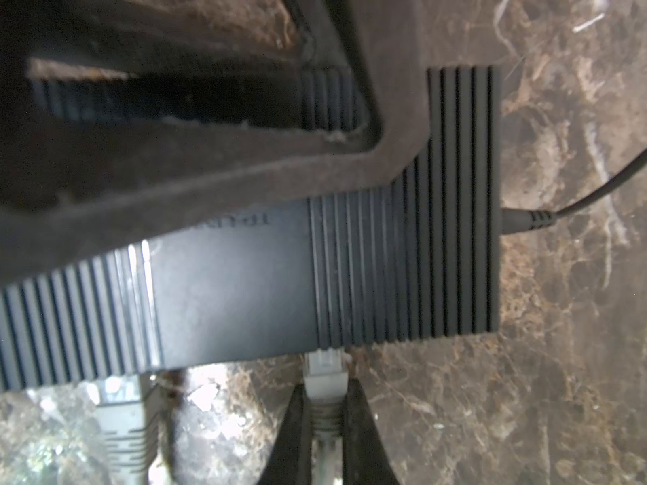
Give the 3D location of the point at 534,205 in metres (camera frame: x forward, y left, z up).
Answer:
(0.100, -0.079, 0.013)

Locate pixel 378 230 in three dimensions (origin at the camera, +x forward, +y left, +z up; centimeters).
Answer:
(6.7, -1.4, 0.3)

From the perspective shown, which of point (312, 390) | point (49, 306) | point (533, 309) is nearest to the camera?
point (49, 306)

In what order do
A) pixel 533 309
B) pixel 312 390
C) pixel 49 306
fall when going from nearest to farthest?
pixel 49 306
pixel 312 390
pixel 533 309

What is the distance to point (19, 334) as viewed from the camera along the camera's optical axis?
6.2 cm

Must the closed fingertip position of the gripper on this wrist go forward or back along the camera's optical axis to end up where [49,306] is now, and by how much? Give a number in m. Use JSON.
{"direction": "back", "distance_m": 0.032}

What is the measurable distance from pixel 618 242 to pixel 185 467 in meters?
0.182

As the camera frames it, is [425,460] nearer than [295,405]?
No

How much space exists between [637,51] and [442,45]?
7.5 cm

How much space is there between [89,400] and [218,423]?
4.3cm

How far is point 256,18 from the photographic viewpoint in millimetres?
85

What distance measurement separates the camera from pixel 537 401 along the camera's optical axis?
11.0 cm

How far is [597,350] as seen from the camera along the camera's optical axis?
11.0 centimetres

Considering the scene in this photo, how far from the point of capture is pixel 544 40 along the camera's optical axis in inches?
3.68

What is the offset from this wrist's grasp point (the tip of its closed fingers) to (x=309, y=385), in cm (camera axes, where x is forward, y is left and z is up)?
(-1.0, 0.5, 0.8)

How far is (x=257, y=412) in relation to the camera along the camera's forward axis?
3.88 inches

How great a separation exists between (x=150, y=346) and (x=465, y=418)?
0.115 meters

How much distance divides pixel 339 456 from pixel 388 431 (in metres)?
0.023

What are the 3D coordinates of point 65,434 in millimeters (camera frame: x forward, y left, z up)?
(94, 87, -61)

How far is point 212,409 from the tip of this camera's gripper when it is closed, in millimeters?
40

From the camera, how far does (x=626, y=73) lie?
98 mm

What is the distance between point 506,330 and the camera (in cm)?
10.5

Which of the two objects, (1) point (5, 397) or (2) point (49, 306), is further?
(1) point (5, 397)

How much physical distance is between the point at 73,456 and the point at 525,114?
0.635 feet

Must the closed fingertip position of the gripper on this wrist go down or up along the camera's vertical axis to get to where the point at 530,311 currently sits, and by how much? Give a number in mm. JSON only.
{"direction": "up", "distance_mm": 24}

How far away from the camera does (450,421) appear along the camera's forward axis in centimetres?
10.7

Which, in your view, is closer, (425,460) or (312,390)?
(312,390)
